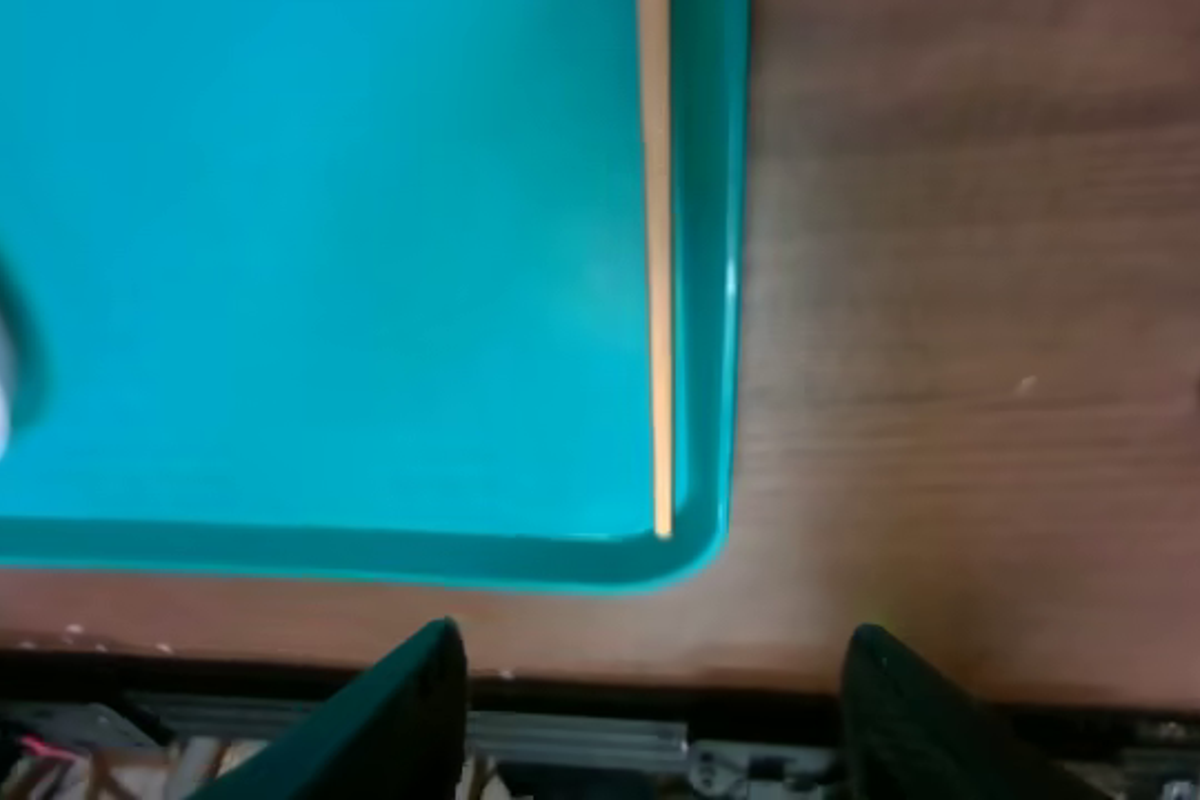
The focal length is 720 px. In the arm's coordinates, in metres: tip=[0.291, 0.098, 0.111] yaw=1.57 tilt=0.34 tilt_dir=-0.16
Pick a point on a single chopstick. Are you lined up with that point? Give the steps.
Single chopstick: pixel (654, 267)
Spot straight below the gripper: (681, 218)
Offset right in the picture ~ -0.007 m
Offset up in the picture ~ -0.015 m
Picture right, in the arm's axes = (cos(yaw), sin(yaw)) = (cos(1.57), sin(1.57)) = (0.001, 1.000)
Picture up, in the arm's axes = (-sin(yaw), cos(yaw)) = (-1.000, 0.001)
Move = offset right * picture right + offset up * picture up = -0.007 * (0.001, 1.000) + (-0.015) * (-1.000, 0.001) = (0.015, -0.007) m
Goal = tip + move = (0.291, 0.098) + (0.015, -0.007) = (0.306, 0.091) m
Length of the move = sqrt(0.015**2 + (-0.007)**2) = 0.017 m
Lined up (within 0.02 m)? 0.017 < 0.02, so yes
